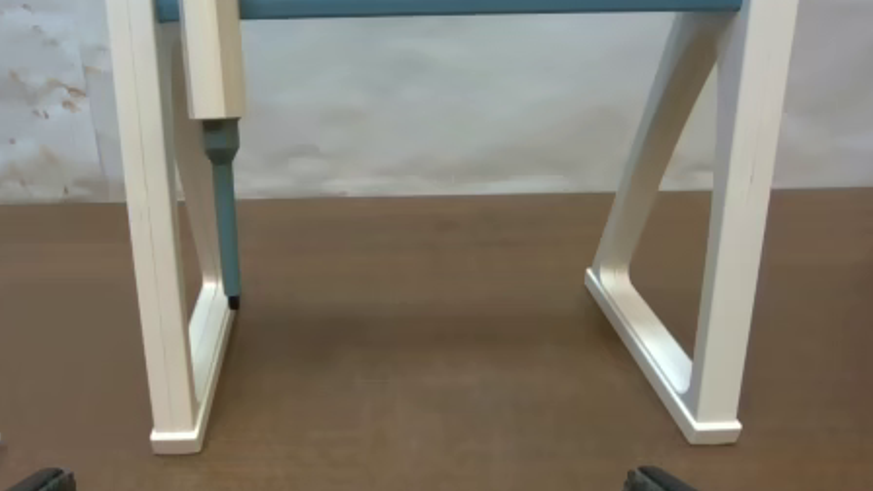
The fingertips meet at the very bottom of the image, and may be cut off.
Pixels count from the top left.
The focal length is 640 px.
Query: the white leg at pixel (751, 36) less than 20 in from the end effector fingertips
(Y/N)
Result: Y.
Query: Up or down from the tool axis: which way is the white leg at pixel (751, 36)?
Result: Up.
